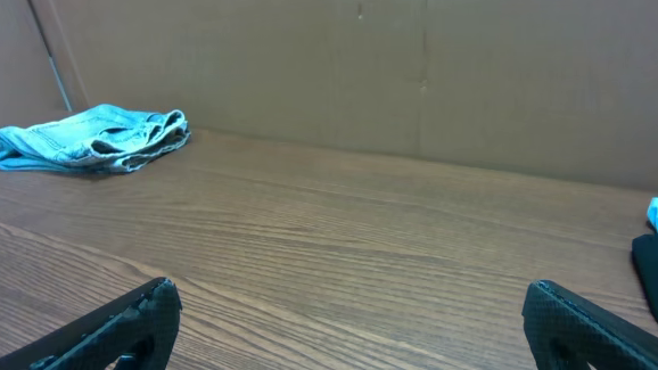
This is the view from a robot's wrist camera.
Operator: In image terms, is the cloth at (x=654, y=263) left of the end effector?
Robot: No
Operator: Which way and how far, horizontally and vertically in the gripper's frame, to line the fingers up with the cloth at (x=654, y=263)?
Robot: 30.6 centimeters right; 17.5 centimeters down
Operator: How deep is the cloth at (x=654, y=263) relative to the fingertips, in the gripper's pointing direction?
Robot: 22.5 centimeters
